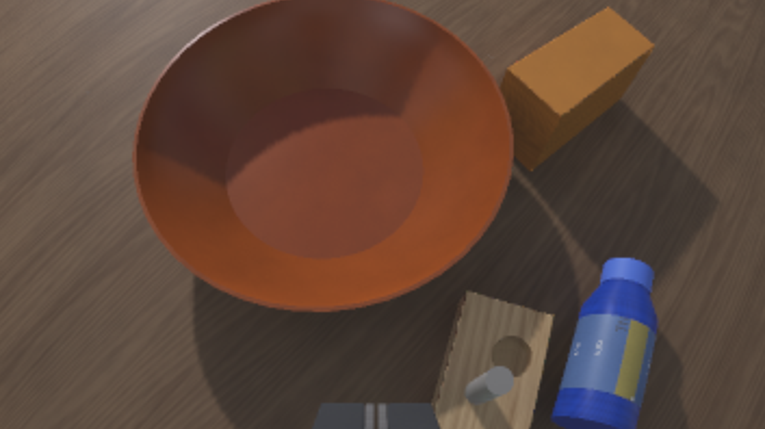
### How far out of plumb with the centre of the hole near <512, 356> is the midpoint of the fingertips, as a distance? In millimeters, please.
87

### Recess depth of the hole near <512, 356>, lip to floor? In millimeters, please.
9

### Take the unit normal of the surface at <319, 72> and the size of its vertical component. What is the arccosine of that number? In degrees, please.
41

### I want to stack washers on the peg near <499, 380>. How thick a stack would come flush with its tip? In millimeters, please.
42

